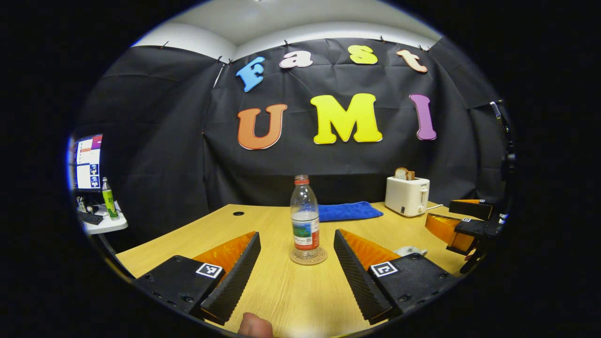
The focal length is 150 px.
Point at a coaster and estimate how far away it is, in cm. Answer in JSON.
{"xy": [322, 255], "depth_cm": 30.4}
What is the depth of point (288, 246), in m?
0.367
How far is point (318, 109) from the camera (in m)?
0.702
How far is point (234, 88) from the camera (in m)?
0.813
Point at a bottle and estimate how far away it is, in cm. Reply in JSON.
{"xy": [303, 201], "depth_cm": 28.8}
